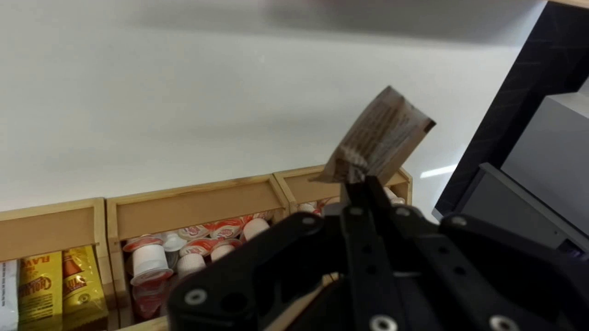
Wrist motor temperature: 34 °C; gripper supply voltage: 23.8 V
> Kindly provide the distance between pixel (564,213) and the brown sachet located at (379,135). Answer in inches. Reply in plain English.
Just about 95.7 in.
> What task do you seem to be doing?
I seem to be sorting sachets and small cups into a wooden organiser.
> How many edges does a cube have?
12 edges
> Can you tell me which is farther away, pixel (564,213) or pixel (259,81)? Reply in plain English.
That's pixel (564,213).
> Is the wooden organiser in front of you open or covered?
It is open at the top.
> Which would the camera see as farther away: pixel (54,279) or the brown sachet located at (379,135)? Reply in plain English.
I'd go with pixel (54,279).
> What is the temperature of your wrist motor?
34 °C
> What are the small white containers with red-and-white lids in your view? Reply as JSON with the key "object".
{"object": "small single-serve cups"}
